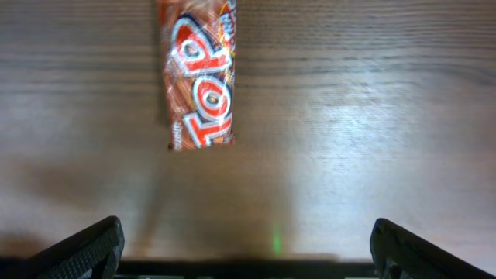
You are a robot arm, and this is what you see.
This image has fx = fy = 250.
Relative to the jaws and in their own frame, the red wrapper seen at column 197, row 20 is 0.024 meters left, 0.073 meters up and 0.064 meters forward.
